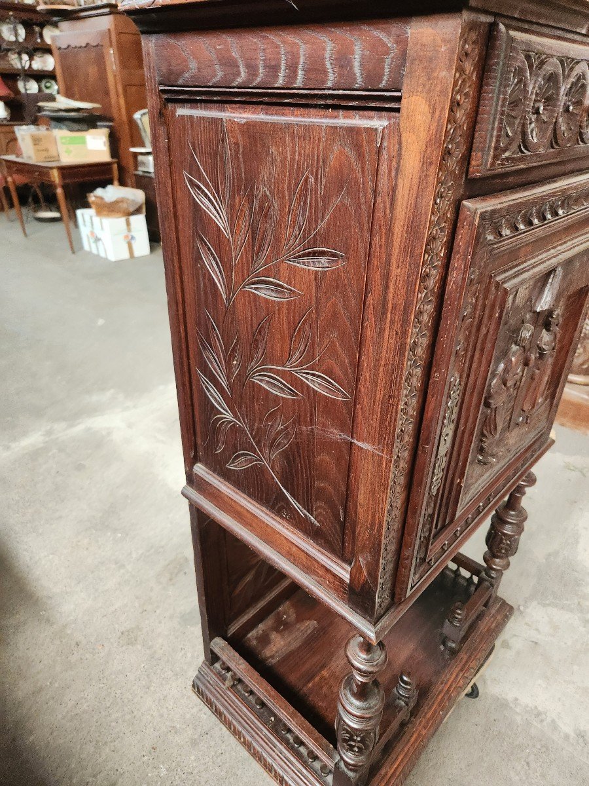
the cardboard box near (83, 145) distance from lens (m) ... 3.860
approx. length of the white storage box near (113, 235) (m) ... 0.443
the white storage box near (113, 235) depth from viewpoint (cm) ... 376.8
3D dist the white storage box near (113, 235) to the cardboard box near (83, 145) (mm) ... 604
